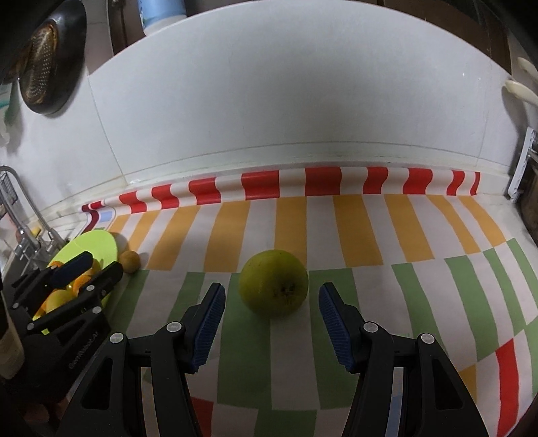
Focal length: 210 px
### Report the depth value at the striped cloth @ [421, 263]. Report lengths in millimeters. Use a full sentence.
The striped cloth @ [421, 263] is at a depth of 162 millimeters.

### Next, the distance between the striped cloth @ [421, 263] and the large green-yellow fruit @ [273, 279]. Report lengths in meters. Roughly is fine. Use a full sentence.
Taking depth into account, the striped cloth @ [421, 263] and the large green-yellow fruit @ [273, 279] are 0.15 meters apart.

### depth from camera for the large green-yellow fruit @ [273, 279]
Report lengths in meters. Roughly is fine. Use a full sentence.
The large green-yellow fruit @ [273, 279] is at a depth of 0.13 meters.

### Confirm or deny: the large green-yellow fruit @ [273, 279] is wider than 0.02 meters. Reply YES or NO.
YES.

